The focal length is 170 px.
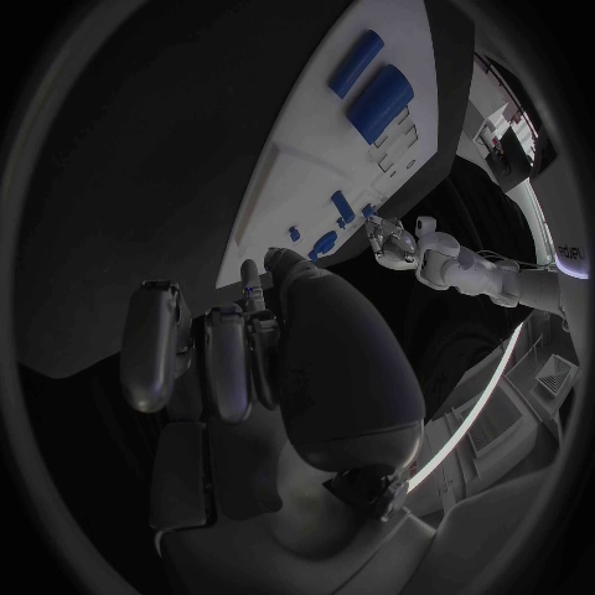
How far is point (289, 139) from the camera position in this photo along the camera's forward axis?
10.9cm

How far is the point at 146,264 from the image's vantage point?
0.12 m

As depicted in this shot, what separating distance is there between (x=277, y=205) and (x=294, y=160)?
0.04 meters

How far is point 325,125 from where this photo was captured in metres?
0.11

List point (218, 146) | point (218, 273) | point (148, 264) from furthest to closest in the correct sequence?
point (218, 273), point (148, 264), point (218, 146)

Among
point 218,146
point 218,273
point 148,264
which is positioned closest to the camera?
point 218,146

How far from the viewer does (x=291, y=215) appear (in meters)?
0.19

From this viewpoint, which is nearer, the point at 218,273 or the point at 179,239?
the point at 179,239

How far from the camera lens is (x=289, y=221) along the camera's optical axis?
19.7 cm

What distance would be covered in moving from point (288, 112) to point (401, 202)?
52.1 cm

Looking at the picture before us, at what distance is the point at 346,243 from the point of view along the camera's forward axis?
502 mm

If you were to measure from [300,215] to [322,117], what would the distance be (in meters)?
0.10

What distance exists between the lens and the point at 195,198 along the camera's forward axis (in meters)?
0.11

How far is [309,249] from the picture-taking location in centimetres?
35.3

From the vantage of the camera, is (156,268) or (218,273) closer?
(156,268)

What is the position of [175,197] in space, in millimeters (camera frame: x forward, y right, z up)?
(97, -86, 58)

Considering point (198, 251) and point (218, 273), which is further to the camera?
point (218, 273)

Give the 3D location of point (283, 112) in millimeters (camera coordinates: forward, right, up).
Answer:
(89, -7, 101)

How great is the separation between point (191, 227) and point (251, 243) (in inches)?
2.73

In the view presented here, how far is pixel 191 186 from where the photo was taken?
99 millimetres

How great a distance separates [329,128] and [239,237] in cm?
12.1

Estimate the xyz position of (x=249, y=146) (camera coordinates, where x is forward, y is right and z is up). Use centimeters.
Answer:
(10.3, -3.2, 8.8)

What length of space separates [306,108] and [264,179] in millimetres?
55
